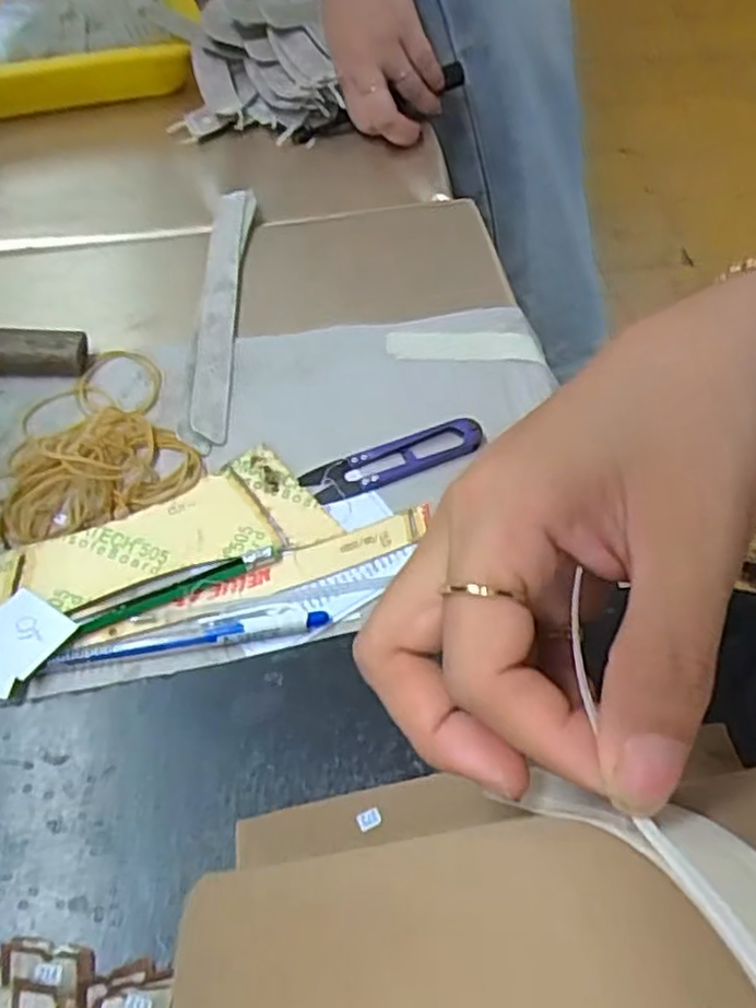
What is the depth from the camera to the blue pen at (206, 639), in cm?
33.5
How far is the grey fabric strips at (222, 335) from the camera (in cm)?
44.6
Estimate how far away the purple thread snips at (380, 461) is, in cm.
39.0
